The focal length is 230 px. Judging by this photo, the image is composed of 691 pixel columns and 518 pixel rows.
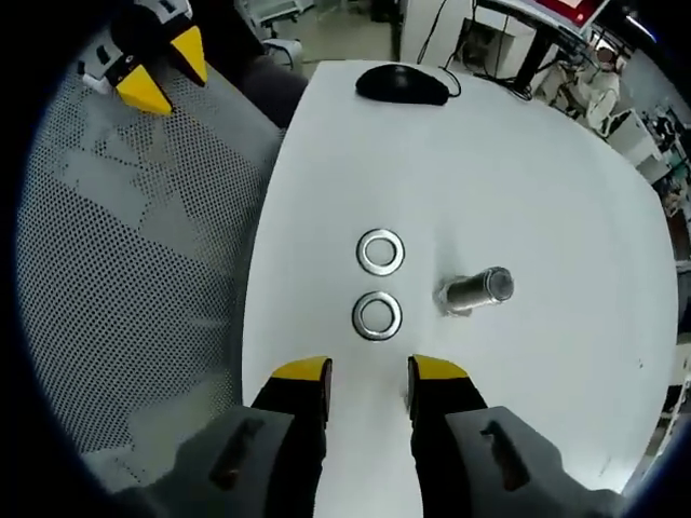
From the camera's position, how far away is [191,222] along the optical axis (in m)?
0.151

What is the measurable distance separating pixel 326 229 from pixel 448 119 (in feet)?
0.627

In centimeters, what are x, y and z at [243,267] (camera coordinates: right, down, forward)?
(-11.1, 0.9, 19.8)

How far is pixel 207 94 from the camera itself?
0.127 metres

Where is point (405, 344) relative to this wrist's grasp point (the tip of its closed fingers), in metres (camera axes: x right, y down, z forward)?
(0.021, 0.007, 0.024)

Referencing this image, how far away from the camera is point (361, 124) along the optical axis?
210mm

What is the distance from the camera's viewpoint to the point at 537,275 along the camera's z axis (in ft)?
0.533

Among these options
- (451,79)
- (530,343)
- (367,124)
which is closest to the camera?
(530,343)

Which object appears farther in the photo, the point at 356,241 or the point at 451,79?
the point at 451,79

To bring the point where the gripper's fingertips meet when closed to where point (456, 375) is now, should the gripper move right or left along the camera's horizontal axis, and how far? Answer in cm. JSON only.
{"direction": "right", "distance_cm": 2.9}

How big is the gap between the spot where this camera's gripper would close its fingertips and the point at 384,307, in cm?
3.8

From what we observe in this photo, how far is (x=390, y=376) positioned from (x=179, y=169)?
0.228 metres

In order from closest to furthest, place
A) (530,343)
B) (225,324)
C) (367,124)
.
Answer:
(530,343) → (225,324) → (367,124)

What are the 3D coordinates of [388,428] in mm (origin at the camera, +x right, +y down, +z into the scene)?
(21, 129, 134)

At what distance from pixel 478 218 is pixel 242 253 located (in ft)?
0.722

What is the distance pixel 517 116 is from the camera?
0.223 m

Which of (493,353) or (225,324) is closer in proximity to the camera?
(493,353)

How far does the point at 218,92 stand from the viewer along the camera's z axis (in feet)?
0.443

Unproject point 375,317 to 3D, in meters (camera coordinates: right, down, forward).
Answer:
(0.011, 0.043, 0.157)

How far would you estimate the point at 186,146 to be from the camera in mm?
130

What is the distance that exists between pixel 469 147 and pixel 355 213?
145 mm

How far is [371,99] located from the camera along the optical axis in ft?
0.734

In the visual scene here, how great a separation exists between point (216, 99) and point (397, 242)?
207mm

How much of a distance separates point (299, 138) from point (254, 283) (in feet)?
0.495

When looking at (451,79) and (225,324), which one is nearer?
(225,324)

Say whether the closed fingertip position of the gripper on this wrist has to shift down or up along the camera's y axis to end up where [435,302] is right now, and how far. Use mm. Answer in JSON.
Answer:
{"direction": "up", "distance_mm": 22}

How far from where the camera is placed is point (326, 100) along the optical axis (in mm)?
226
